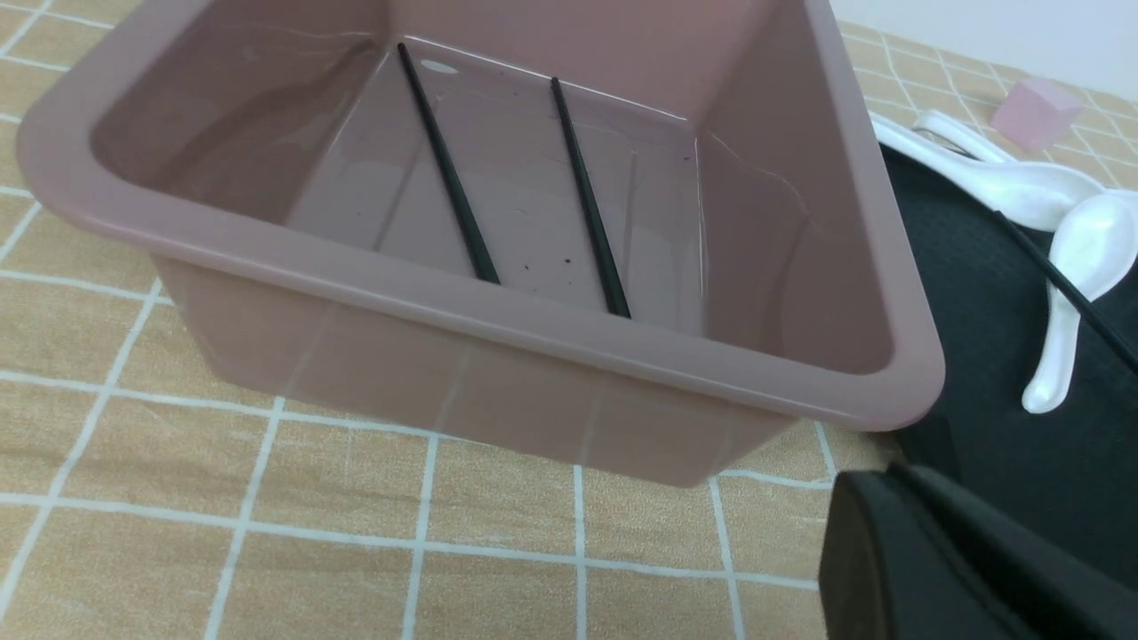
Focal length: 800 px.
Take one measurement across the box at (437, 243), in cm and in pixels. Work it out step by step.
Actual span ≈ 20.3 cm
Endpoints: (131, 243), (908, 243)
Apparent span = 908 - 131 = 777 px
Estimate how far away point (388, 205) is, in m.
0.326
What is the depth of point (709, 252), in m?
0.361
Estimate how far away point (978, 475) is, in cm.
30.7
